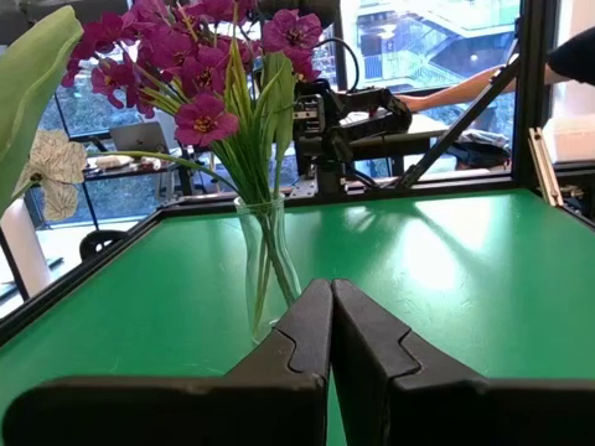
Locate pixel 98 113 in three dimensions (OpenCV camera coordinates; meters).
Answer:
(-1.627, -0.897, 3.255)

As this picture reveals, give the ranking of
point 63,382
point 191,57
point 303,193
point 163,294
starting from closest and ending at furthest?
point 63,382
point 191,57
point 163,294
point 303,193

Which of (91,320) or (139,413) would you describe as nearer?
(139,413)

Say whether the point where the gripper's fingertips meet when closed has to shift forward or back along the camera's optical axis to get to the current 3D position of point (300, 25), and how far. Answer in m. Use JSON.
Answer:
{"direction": "forward", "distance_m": 0.145}

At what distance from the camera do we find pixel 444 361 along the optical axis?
6.3cm

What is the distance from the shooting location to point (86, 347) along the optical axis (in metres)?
0.433

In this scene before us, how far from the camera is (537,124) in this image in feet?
2.335

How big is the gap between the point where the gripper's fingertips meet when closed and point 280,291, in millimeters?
298

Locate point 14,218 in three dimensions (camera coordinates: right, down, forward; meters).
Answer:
(-1.412, -0.022, 1.970)

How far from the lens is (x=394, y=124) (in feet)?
2.875

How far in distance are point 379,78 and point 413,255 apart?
317.0 cm

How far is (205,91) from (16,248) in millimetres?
2225

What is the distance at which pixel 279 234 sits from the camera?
1.221ft

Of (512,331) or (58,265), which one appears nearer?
(512,331)

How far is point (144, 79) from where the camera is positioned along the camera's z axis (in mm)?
294

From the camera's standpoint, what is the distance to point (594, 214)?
75.4 cm

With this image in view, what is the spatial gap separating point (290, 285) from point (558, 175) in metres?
0.629

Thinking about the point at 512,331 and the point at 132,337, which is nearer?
the point at 512,331

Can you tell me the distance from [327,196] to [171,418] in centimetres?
77.8

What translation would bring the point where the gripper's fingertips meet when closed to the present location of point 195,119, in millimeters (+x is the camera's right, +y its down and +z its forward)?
(-78, -90, 160)

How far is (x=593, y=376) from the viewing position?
0.312 metres

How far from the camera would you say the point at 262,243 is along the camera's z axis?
369mm

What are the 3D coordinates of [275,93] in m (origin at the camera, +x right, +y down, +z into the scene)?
(-0.017, -0.099, 0.308)

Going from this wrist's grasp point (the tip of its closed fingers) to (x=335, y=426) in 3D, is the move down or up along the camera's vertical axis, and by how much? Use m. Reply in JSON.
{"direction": "down", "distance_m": 0.134}

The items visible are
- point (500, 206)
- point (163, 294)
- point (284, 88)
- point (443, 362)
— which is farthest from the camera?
point (500, 206)

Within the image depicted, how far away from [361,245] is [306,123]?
21.5cm

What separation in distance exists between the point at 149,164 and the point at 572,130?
282.4 cm
